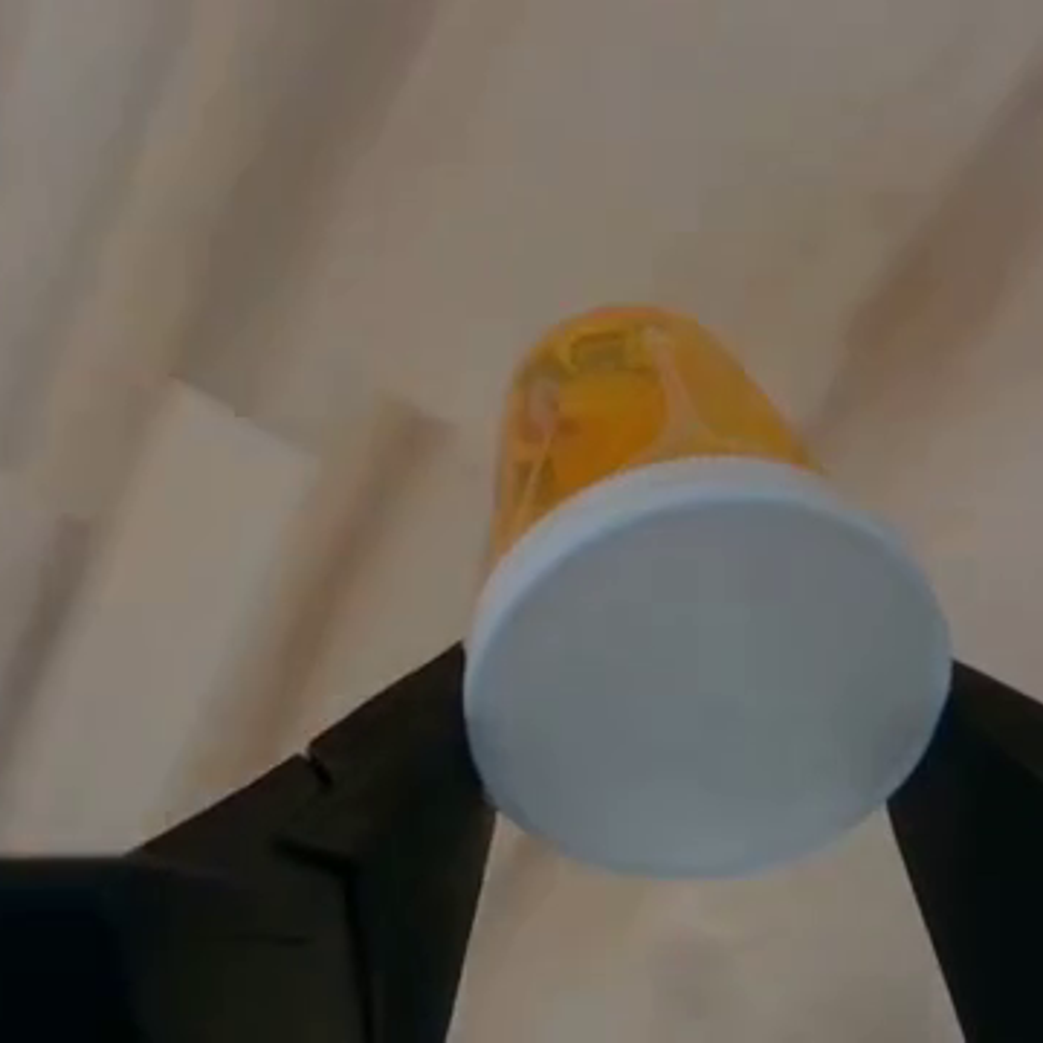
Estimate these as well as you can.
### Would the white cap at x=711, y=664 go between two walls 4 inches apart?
yes

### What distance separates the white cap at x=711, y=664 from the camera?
approximately 3.3 inches

